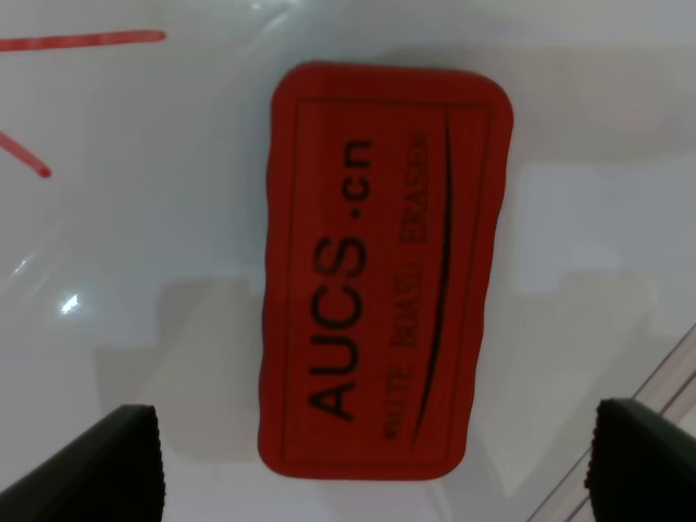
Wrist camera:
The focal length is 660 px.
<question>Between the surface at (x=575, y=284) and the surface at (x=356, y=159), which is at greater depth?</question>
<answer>surface at (x=575, y=284)</answer>
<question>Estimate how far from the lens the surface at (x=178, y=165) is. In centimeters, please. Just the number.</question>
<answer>15.3</answer>
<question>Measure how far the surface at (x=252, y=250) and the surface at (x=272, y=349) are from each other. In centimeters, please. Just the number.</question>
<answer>2.4</answer>
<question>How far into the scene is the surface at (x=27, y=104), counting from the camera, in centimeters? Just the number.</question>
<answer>14.7</answer>
